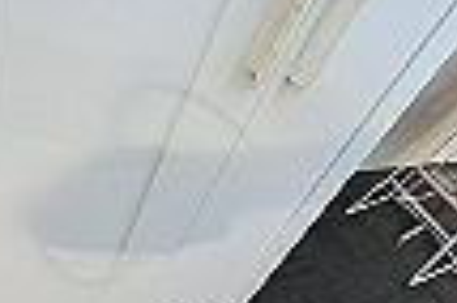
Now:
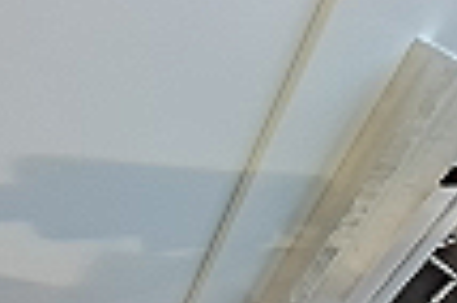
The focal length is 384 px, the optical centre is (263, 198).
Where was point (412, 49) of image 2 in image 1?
out of view
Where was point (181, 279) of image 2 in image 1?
[207, 11]
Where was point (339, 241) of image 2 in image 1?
[302, 4]
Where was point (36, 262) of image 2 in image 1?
out of view
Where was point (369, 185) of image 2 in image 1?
out of view
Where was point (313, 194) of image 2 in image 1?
out of view
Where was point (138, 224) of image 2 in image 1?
out of view
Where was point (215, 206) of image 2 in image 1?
out of view
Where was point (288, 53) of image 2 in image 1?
out of view
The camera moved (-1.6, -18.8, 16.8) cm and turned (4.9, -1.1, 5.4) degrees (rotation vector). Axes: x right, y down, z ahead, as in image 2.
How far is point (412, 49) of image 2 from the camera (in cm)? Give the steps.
Match in image 1: out of view, so can't triangulate
Estimated depth ≈ 18.6 cm
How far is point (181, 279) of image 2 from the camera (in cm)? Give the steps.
Match in image 1: (207, 11)
Lens distortion: small
With the camera's turn undone = (207, 11) rotated by (-4.9, 1.1, -5.4) degrees = (201, 56)
Disparity in y = 56 - 279 = -223 px
Pixels from centre = 56 - 198 = -142 px
Depth = (focal length × move down - pixels from centre × move ahead) / disparity = (384 × (-18.8) - (-142) × 16.8) / (-223) = (-7219.2 - (-2385.6)) / (-223) = -4833.6 / (-223) = 21.7 cm
